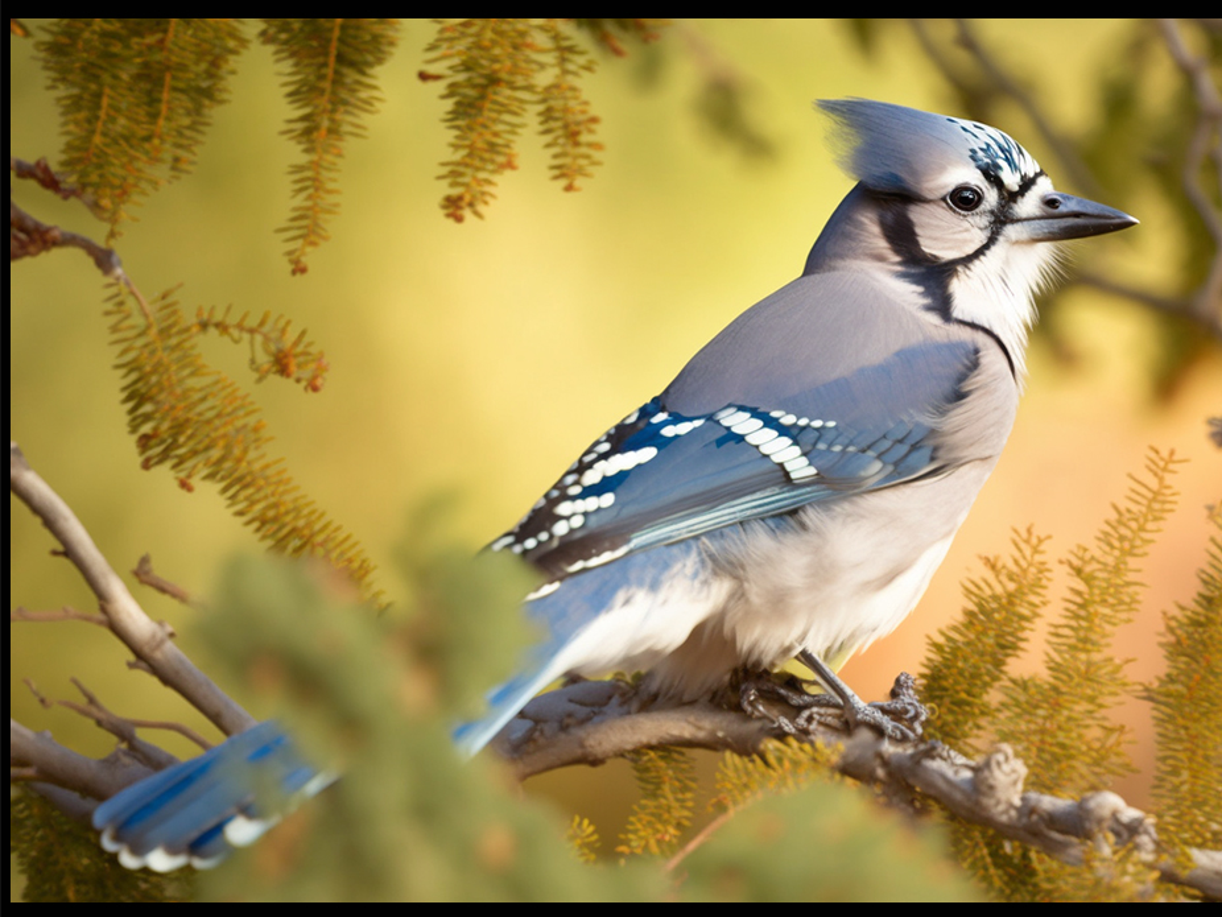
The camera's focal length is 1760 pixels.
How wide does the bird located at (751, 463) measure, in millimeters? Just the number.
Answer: 88
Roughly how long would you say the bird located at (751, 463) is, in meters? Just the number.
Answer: 0.255
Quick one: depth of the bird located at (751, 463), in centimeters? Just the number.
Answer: 37.5
